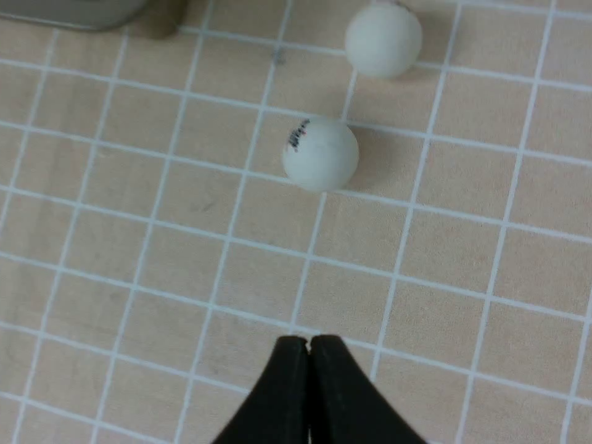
Say whether the spot at pixel <209, 322> is located less than 45 cm from the camera that shot this.
A) No B) Yes
-> B) Yes
Q: distance between the spot at pixel <444, 279> and the spot at pixel <52, 384>?
A) 23.2 cm B) 3.4 cm C) 12.2 cm D) 6.4 cm
-> A) 23.2 cm
How far away does the spot at pixel <52, 384> sit from the point where this was shot?
A) 32.6 cm B) 21.0 cm C) 13.5 cm D) 50.6 cm
-> A) 32.6 cm
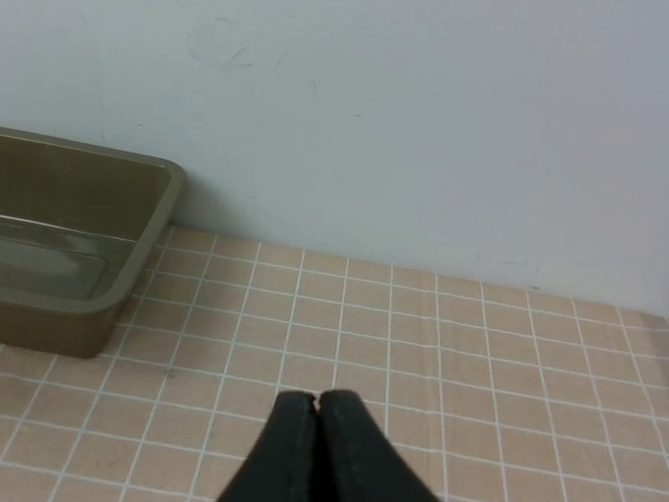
Say whether the spot at pixel <56, 175> is located less than 110 cm from the camera that shot this.
A) No B) Yes
-> B) Yes
Q: distance between the spot at pixel <192, 319> and the spot at pixel <225, 203>?
A) 9.9 cm B) 14.7 cm
-> B) 14.7 cm
How far away does the spot at pixel <8, 98> sit from the point where this was shot?
A) 18.5 cm B) 35.8 cm C) 134.2 cm D) 69.3 cm
-> D) 69.3 cm
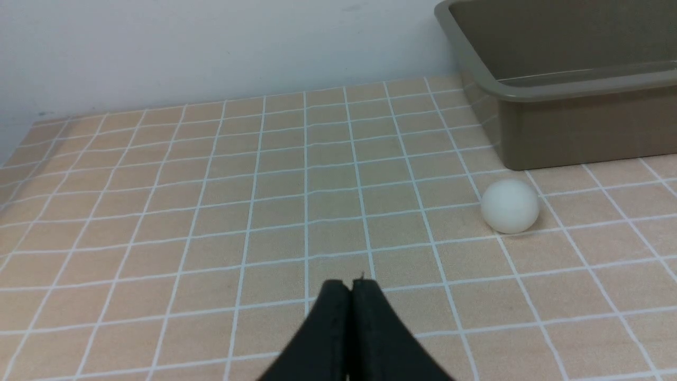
Say whether the spot at pixel <197, 339> is located less than 20 cm from the camera that shot this.
A) No B) Yes
-> A) No
Q: distance between the spot at pixel <423, 177> and the spot at pixel <197, 339>?
A) 11.5 cm B) 22.6 cm
-> B) 22.6 cm
How far away does the spot at pixel <617, 136> sit from the point where this was shot?
A) 37.1 cm B) 53.6 cm C) 25.7 cm
-> A) 37.1 cm
